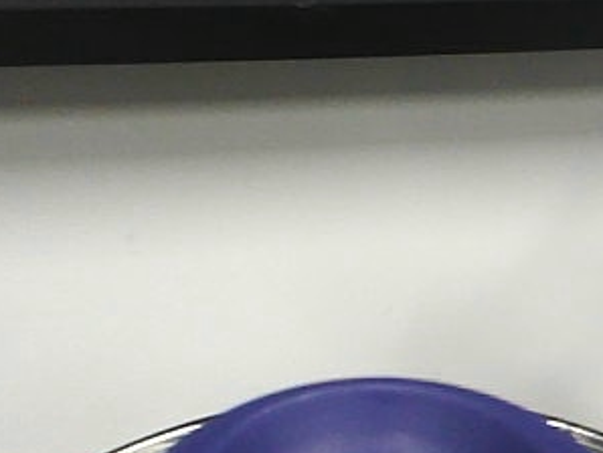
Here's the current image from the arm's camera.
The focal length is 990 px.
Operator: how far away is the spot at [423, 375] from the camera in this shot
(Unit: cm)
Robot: I'd say 42.3 centimetres.
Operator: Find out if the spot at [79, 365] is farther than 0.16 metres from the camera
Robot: yes
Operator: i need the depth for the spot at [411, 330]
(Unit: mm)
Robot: It's roughly 417 millimetres from the lens.
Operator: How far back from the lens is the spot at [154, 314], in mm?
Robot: Maybe 398 millimetres.
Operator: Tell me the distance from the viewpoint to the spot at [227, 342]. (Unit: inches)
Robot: I'd estimate 16.0 inches.
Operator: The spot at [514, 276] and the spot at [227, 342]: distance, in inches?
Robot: I get 4.9 inches.
